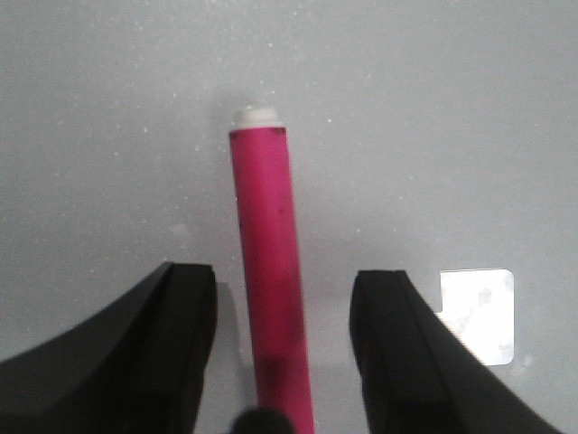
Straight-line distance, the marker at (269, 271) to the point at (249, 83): 0.056 meters.
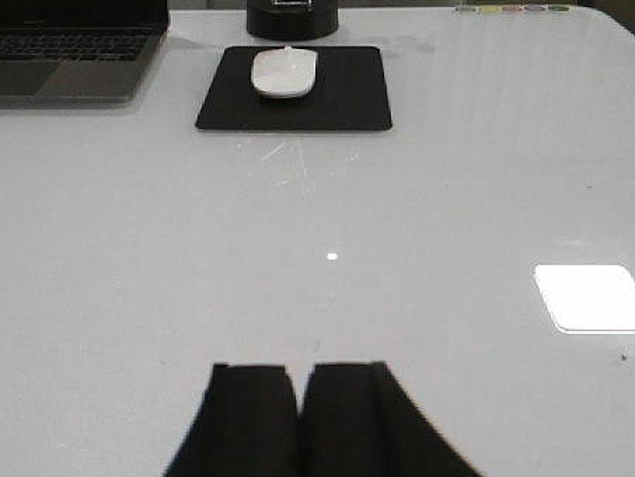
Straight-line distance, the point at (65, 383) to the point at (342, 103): 0.365 meters.
